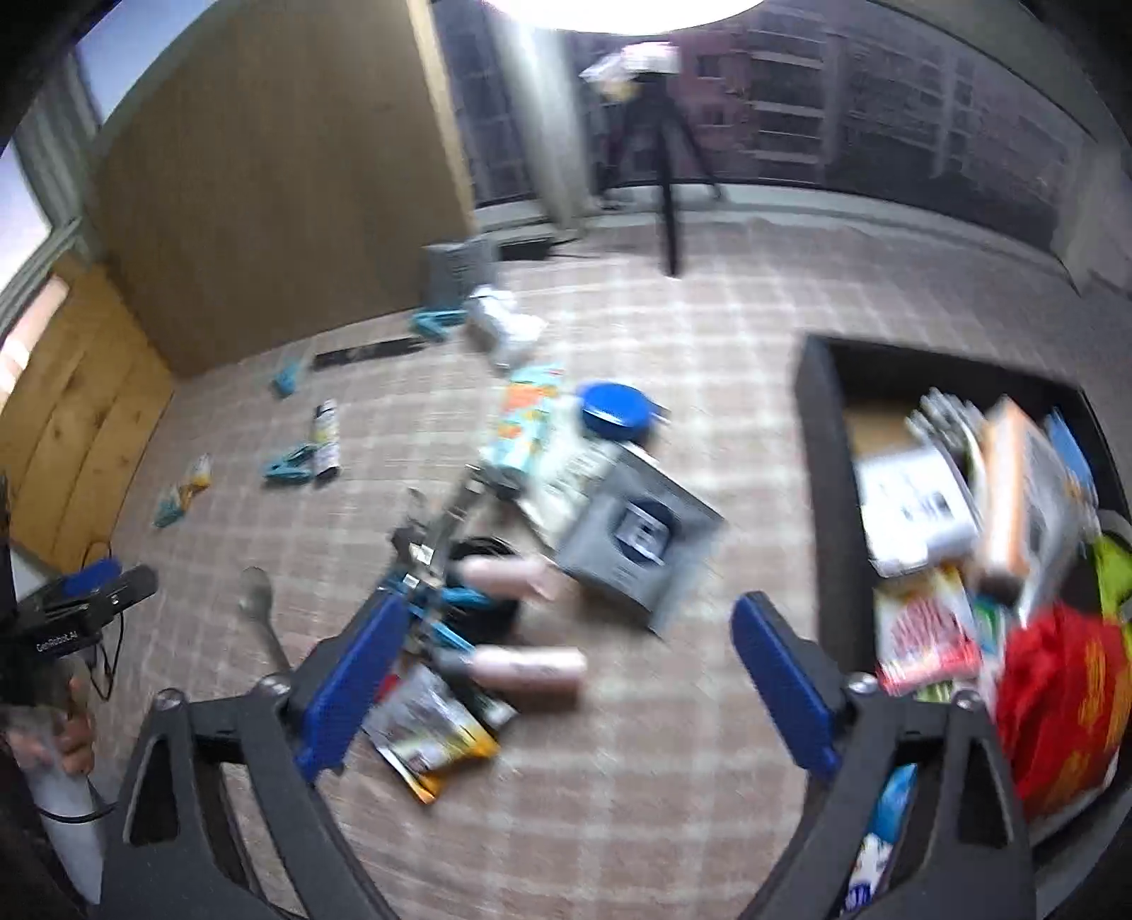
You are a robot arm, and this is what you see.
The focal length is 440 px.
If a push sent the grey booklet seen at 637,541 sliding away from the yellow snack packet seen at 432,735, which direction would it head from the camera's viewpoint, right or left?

Right

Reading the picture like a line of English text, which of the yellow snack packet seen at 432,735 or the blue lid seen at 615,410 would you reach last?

The blue lid

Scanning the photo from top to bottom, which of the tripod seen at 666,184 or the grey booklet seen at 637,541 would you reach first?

The tripod

